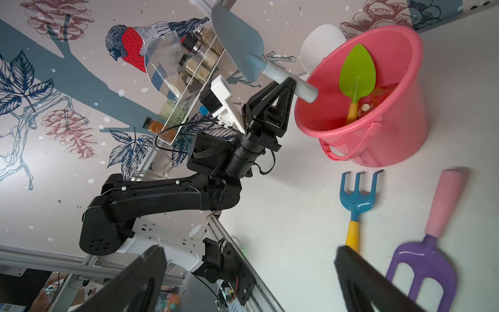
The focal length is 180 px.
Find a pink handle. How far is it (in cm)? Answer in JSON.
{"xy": [453, 179], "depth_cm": 26.8}
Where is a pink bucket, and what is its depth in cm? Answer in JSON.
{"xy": [380, 140], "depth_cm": 29.1}
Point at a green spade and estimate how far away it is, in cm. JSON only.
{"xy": [357, 75], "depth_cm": 37.8}
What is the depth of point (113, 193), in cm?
32.1
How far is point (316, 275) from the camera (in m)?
0.38
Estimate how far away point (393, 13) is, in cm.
48.0
